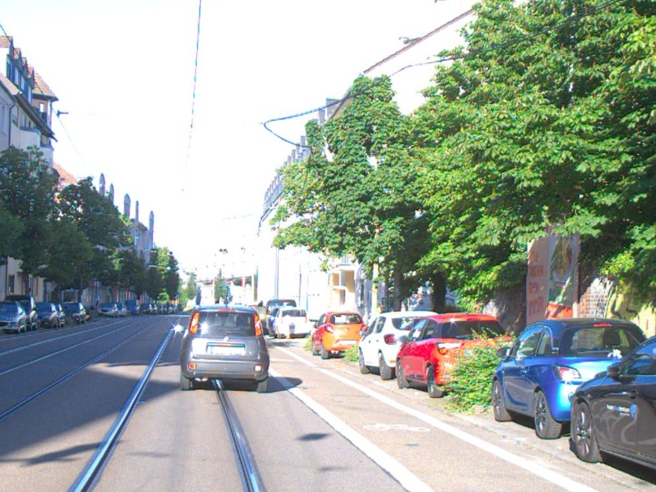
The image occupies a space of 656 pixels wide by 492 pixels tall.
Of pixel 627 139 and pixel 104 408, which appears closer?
pixel 104 408

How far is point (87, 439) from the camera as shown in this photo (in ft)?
40.1

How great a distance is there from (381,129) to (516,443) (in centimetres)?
1940

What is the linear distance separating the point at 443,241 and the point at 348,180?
4503 mm

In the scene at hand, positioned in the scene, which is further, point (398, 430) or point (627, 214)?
point (627, 214)

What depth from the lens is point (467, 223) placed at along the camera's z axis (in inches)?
1331

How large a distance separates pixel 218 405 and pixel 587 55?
1109cm

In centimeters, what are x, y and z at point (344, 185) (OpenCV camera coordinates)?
(49, -169, 3296)

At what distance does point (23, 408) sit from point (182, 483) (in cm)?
695

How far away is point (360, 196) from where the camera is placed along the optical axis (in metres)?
32.2

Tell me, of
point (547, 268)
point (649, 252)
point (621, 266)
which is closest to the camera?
point (649, 252)

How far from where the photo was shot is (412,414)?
55.3 ft

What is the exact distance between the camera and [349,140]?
32.6 metres

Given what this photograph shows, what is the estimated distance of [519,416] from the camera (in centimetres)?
1684

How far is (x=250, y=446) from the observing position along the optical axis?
1216 centimetres

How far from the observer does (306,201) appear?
41.3 m

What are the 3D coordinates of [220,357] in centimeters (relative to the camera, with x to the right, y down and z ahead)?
(-186, 184, 1922)

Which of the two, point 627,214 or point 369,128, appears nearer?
point 627,214

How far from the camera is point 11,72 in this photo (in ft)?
247

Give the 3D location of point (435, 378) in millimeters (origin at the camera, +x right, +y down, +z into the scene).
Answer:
(2006, 2360, 20908)

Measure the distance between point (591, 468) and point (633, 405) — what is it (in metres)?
1.09

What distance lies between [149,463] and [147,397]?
7.55 metres

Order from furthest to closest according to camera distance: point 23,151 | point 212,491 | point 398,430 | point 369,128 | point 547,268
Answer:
point 23,151 → point 369,128 → point 547,268 → point 398,430 → point 212,491
